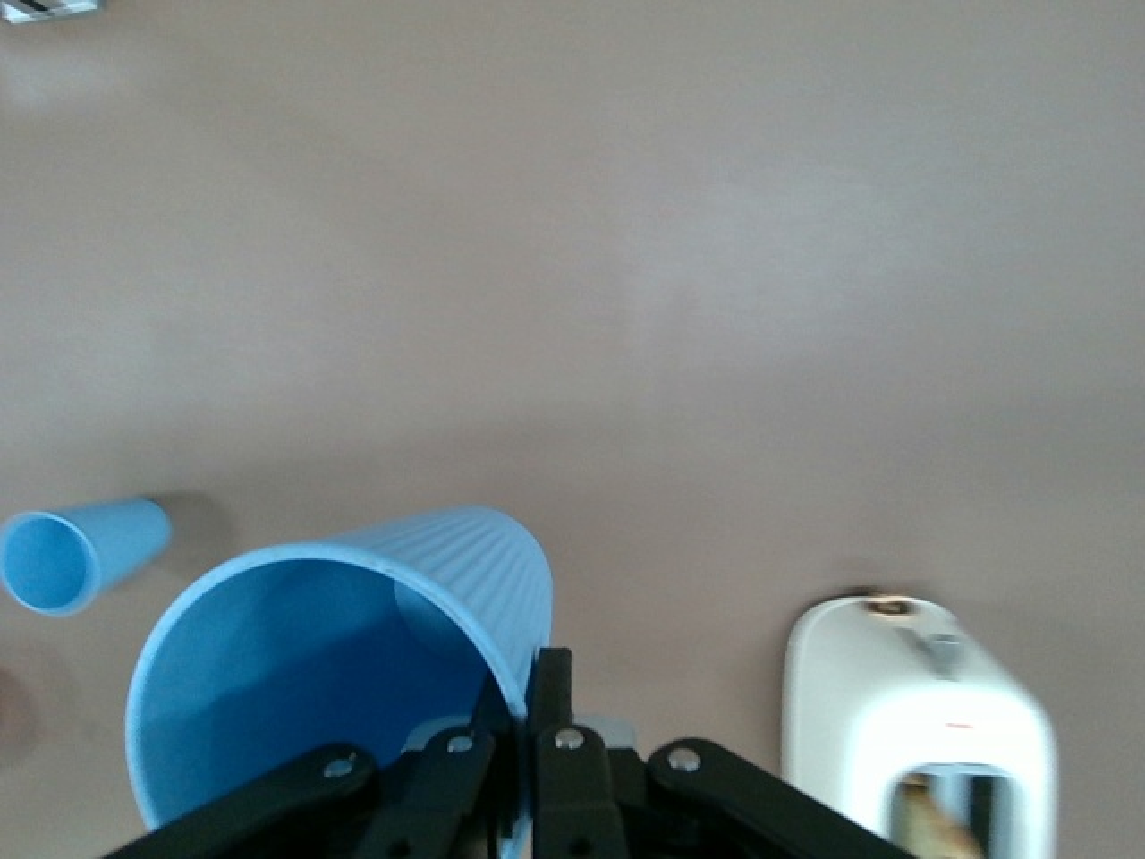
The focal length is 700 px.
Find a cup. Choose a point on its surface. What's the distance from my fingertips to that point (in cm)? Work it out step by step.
Where the fingertips would meet: at (531, 684), depth ≈ 16.4 cm
Cup: at (61, 555), depth ≈ 56.8 cm
Ahead = object depth - fingertip depth = 56.8 - 16.4 = 40.4 cm
Right of the fingertips ≈ -41.6 cm
Down from the fingertips ≈ 4.2 cm
Straight-line distance = √(ahead² + right² + down²) = √(40.4² + (-41.6)² + 4.2²) = 58.1 cm
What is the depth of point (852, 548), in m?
0.586
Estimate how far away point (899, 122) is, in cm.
53.1
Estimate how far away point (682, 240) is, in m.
0.560
